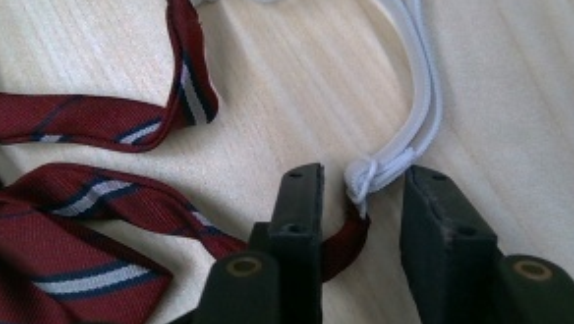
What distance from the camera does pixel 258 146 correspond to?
117 mm

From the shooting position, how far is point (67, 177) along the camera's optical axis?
0.117 m

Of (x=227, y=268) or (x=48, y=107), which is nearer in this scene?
(x=227, y=268)

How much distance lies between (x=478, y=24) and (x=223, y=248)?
0.089m

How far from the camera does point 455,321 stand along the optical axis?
0.236 feet

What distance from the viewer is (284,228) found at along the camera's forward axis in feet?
0.242

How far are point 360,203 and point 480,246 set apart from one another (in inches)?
1.64

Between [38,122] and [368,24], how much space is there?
9.3 cm

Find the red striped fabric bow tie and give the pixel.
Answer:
[22, 226]

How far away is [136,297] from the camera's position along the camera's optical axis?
0.362 feet

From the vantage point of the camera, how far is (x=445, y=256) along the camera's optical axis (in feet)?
0.228

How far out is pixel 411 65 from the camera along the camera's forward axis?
11.2 centimetres

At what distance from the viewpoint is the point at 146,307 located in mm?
112

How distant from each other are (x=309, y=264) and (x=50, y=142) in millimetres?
89

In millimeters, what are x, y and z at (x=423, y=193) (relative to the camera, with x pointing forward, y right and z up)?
(82, 27, -6)

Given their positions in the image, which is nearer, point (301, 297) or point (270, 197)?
point (301, 297)

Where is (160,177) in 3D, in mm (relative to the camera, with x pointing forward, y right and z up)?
(120, -35, -4)
